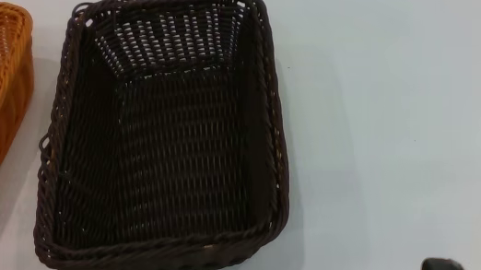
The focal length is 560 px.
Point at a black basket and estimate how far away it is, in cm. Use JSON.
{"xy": [160, 130], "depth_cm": 58.5}
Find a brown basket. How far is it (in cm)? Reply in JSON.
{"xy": [14, 76], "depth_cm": 56.3}
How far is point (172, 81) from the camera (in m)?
0.621
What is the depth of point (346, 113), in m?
0.589
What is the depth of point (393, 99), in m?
0.596
